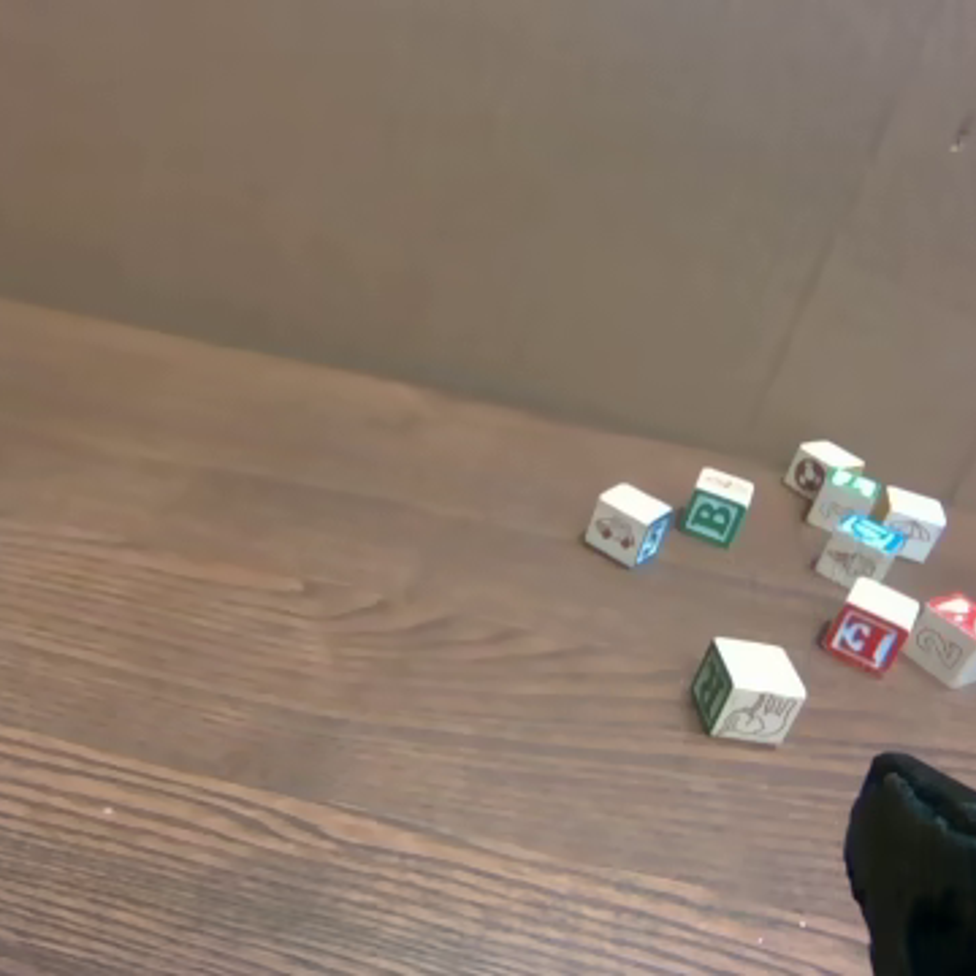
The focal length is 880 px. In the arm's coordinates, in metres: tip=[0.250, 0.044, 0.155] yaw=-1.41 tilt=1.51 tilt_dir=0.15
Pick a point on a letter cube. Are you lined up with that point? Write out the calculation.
Letter cube: at (633, 516)
Spot straight below the gripper: below the image
Gap right in the image: about 0.154 m
Gap up in the image: about 0.315 m
Image right, in the arm's axes = (cos(yaw), sin(yaw)) = (cos(-1.41), sin(-1.41)) = (0.160, -0.987)
Image up, in the arm's axes = (-sin(yaw), cos(yaw)) = (0.987, 0.160)
Move = gap right * image right + gap up * image up = 0.154 * (0.160, -0.987) + 0.315 * (0.987, 0.160) = (0.336, -0.102) m
New position = tip + move = (0.250, 0.044) + (0.336, -0.102) = (0.586, -0.058) m
Length of the move = sqrt(0.336^2 + (-0.102)^2) = 0.351 m
Lined up (within 0.02 m)? 0.351 >= 0.02, so no
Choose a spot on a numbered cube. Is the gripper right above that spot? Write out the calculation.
Numbered cube: at (963, 635)
Spot straight below the gripper: below the image
Gap right in the image: about 0.299 m
Gap up in the image: about 0.251 m
Image right, in the arm's axes = (cos(yaw), sin(yaw)) = (cos(-1.41), sin(-1.41)) = (0.160, -0.987)
Image up, in the arm's axes = (-sin(yaw), cos(yaw)) = (0.987, 0.160)
Move = gap right * image right + gap up * image up = 0.299 * (0.160, -0.987) + 0.251 * (0.987, 0.160) = (0.296, -0.255) m
New position = tip + move = (0.250, 0.044) + (0.296, -0.255) = (0.546, -0.211) m
Length of the move = sqrt(0.296^2 + (-0.255)^2) = 0.391 m
Lined up (within 0.02 m)? 0.391 >= 0.02, so no
